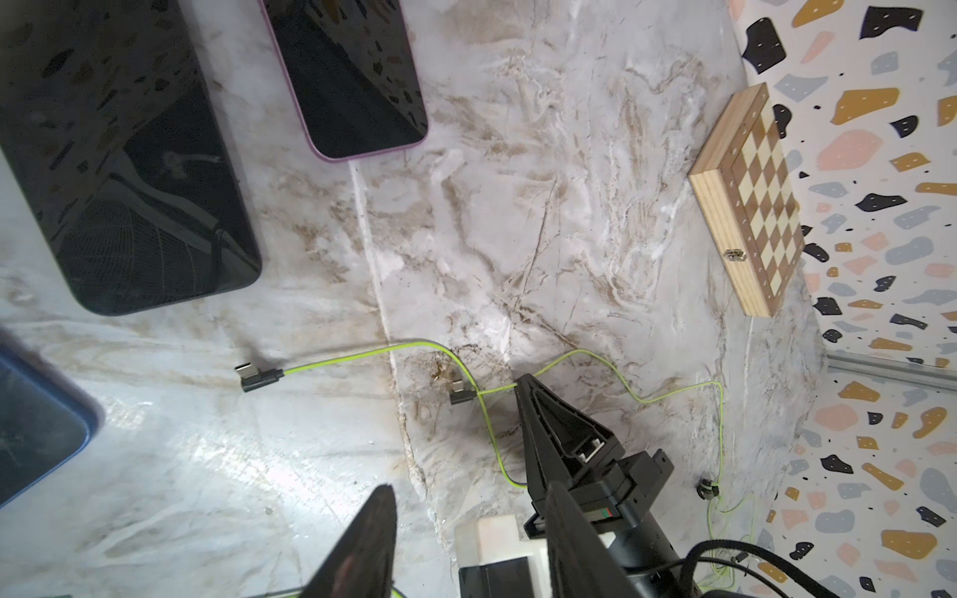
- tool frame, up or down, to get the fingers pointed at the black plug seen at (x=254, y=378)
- down
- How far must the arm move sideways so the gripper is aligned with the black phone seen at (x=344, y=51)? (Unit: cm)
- left: 6.9 centimetres
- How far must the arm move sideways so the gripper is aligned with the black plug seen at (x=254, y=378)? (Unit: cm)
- left: 11.6 centimetres
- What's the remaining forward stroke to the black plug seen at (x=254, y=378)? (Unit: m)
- 0.081 metres
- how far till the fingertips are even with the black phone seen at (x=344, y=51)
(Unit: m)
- 0.157 metres
